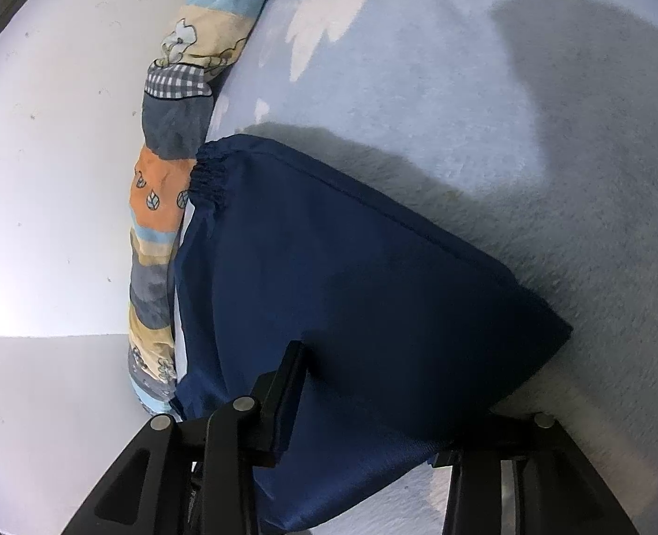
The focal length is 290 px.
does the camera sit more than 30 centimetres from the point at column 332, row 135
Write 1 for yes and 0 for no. 0
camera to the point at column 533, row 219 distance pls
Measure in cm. Its depth is about 6.0 centimetres.
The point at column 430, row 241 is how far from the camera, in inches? I'd estimate 3.3 inches.
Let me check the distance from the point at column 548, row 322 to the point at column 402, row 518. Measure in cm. Straight line: 10.3 centimetres.
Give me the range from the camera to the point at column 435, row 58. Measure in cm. Its depth is about 8.1 centimetres.
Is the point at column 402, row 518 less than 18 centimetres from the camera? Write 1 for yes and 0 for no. 1
